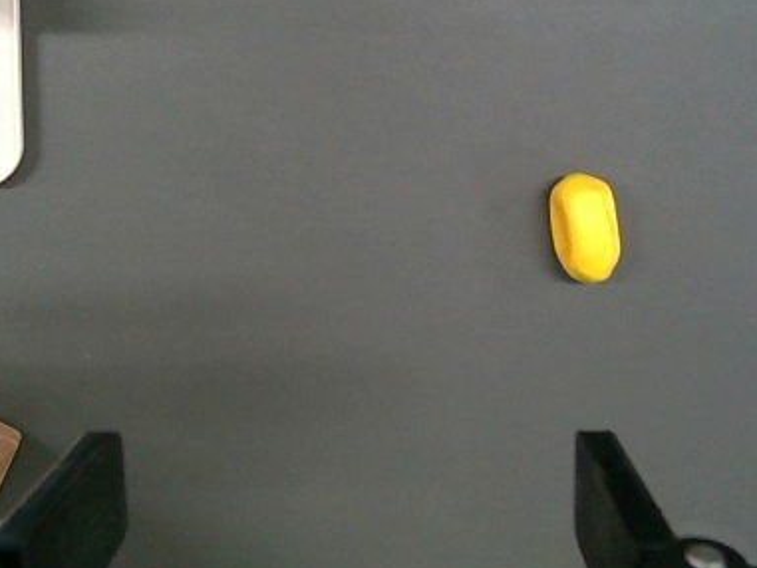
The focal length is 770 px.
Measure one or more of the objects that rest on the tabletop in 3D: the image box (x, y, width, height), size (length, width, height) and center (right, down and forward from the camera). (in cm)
- yellow block: [548, 173, 74, 109], [7.8, 4.5, 4.7], [15.2, -4.4, 56.8] cm

